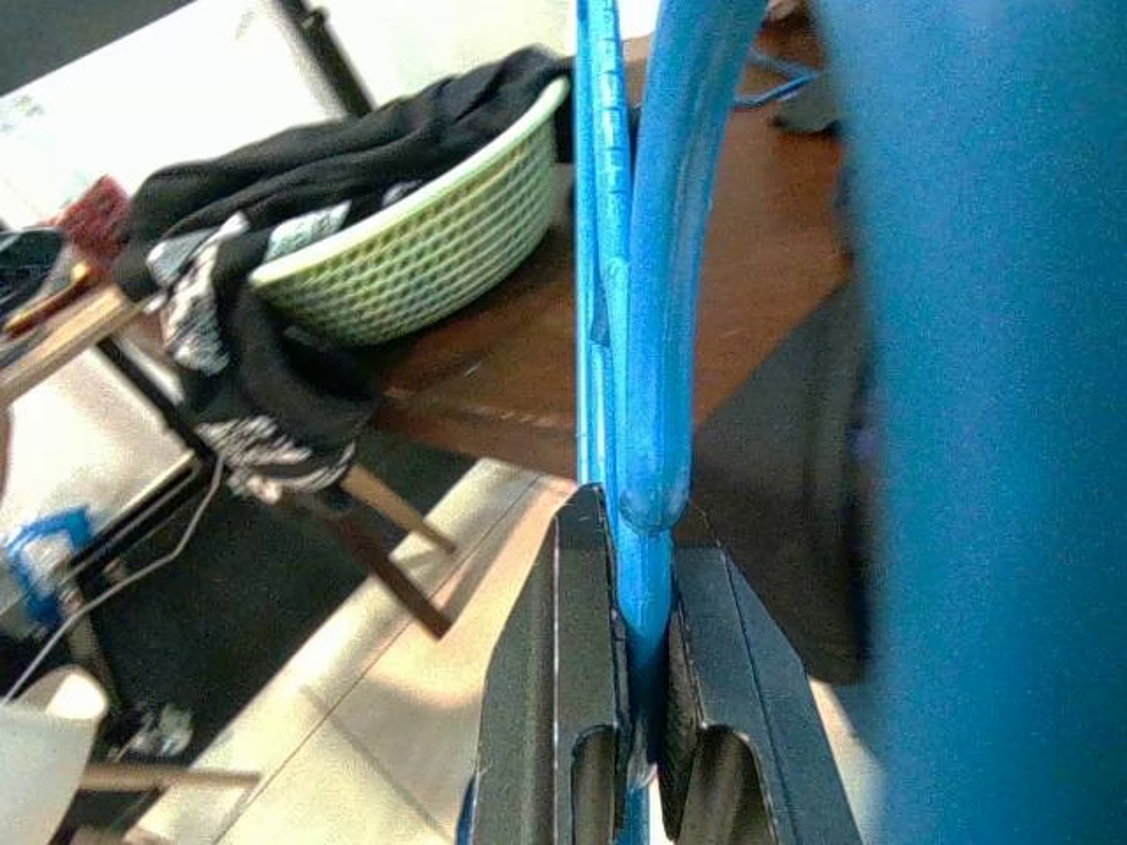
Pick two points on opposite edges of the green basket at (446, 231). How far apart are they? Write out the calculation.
True size ≈ 17.3 cm
Edge pixels: (301, 323), (553, 165)
Size in pixels = sqrt((553 - 301)^2 + (323 - 165)^2) = 297 px
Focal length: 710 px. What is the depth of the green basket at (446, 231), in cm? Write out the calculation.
Depth = focal length * true size / size in pixels = 710 * 17.3 / 297 = 41.4 cm
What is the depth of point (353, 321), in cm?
40.7
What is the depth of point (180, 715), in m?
1.16
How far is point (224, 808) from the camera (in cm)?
104.5
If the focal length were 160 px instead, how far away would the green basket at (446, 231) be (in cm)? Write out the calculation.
Depth = focal length * true size / size in pixels = 160 * 17.3 / 297 = 9.3 cm
